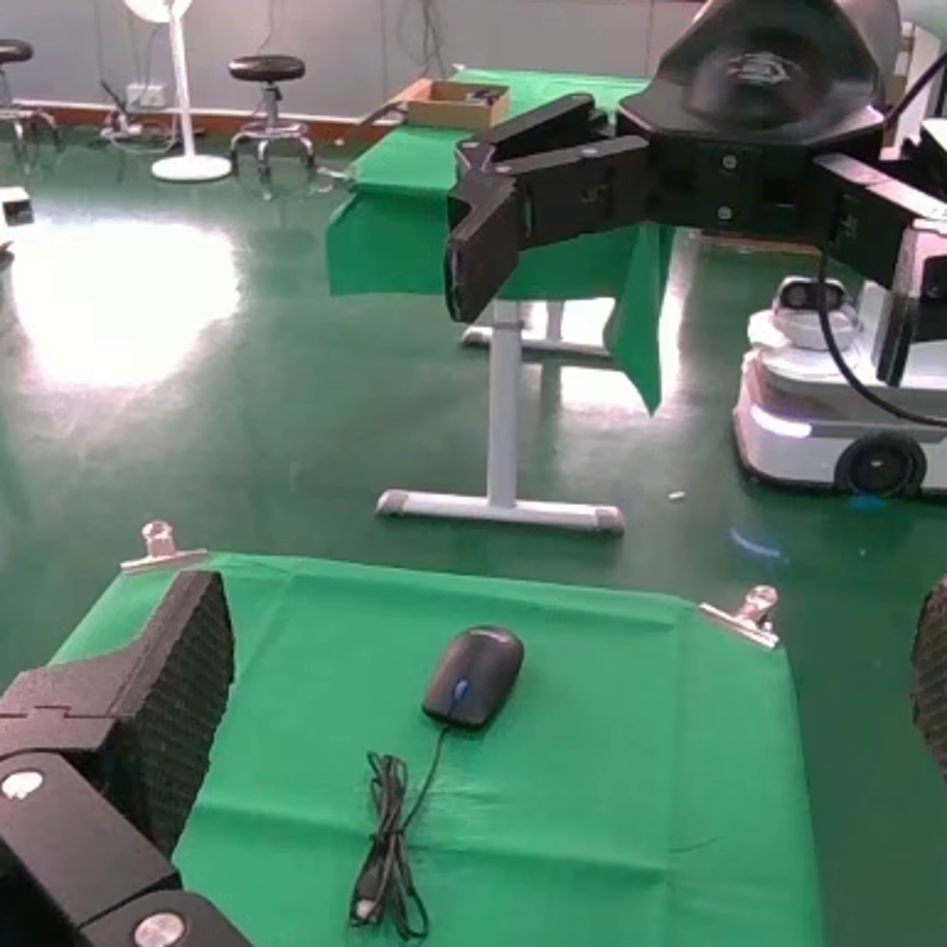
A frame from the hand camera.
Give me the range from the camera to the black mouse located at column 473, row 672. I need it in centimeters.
about 80.5cm
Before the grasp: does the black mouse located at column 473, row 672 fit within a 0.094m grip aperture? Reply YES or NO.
YES
